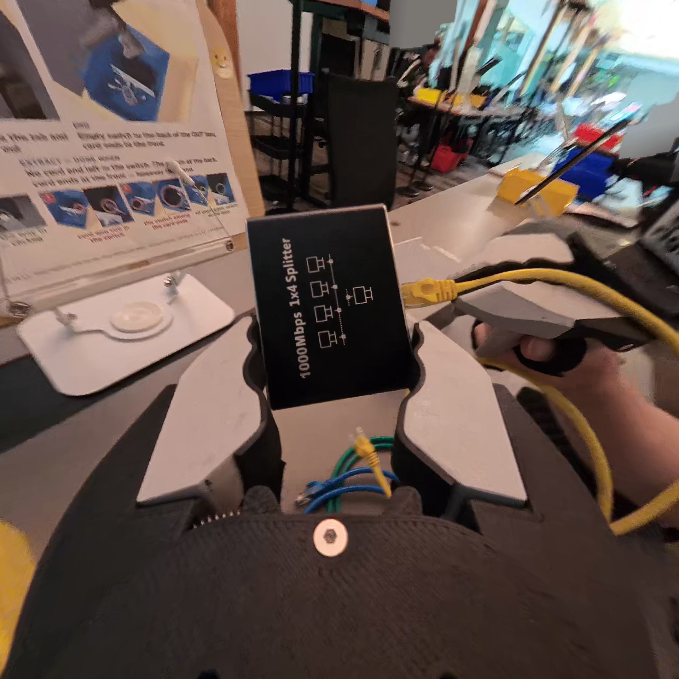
(1) What is the depth value of pixel (202, 299)? A rough figure will do.
Solution: About 46 centimetres.
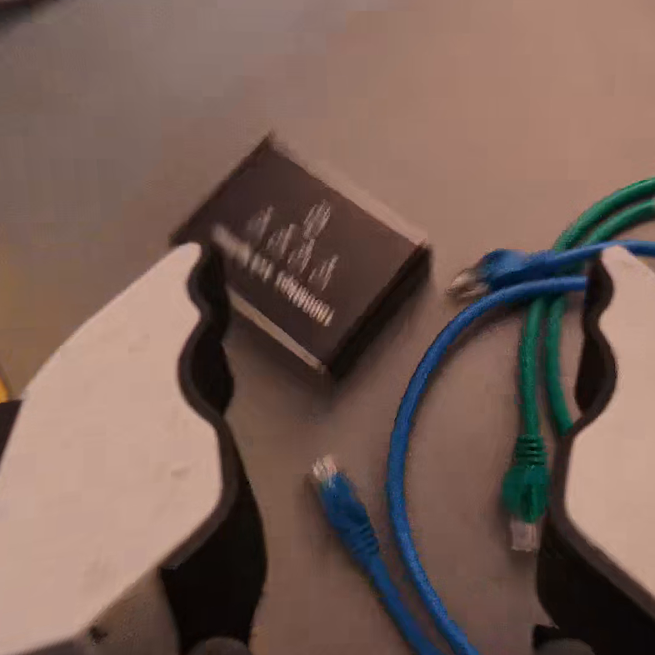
(2) What is the depth value of pixel (317, 413)? A rough figure will do.
Solution: About 27 centimetres.
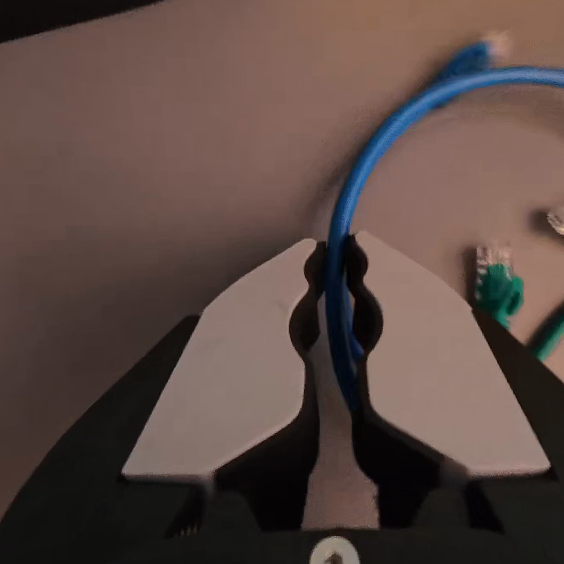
(3) What is the depth value of pixel (523, 263)? A rough figure will do.
Solution: About 16 centimetres.
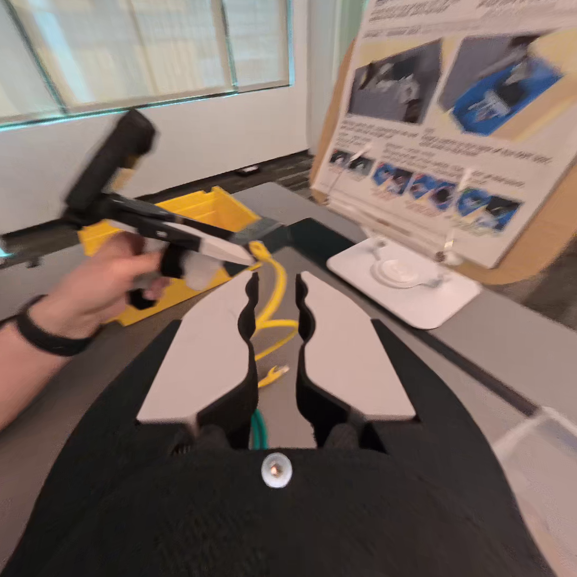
(4) What is the depth value of pixel (211, 218)? A rough figure will do.
Solution: About 61 centimetres.
